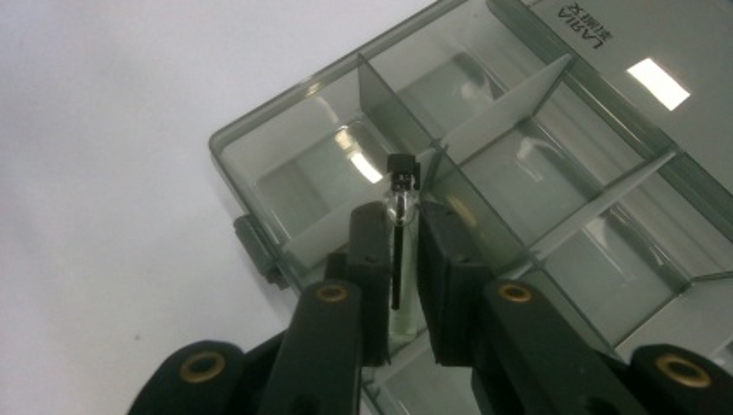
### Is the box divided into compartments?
Yes, it has several compartments.

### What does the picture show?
A dark robotic gripper holds a small clear vial with a black cap above a translucent divided plastic box on a white surface.

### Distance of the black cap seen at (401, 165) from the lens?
From where the picture was taken, the black cap seen at (401, 165) is about 8.5 cm away.

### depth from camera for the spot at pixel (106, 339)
From the viewpoint of this photo, the spot at pixel (106, 339) is 15.0 cm away.

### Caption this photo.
Gripper holding a small vial over a compartment box

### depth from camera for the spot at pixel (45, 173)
In camera coordinates, the spot at pixel (45, 173) has a depth of 17.3 cm.

